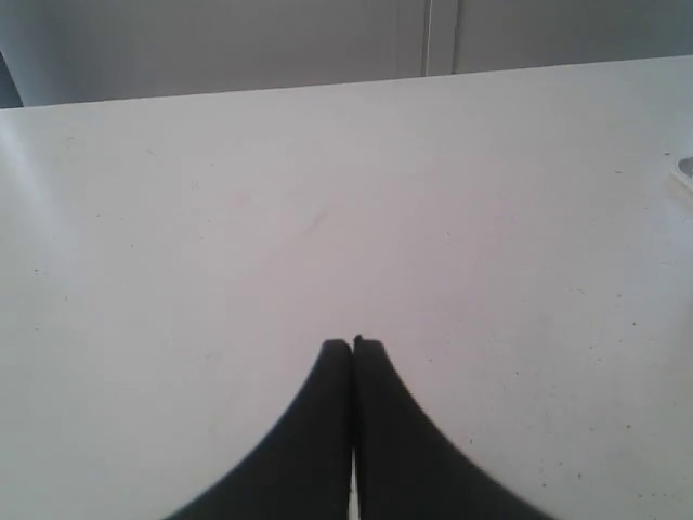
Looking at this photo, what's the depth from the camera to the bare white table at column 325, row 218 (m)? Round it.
0.45
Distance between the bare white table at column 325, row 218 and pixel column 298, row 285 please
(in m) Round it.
0.09
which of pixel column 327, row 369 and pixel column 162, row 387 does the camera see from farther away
pixel column 162, row 387
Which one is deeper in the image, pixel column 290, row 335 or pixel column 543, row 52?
pixel column 543, row 52
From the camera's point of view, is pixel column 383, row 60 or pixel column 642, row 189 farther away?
pixel column 383, row 60
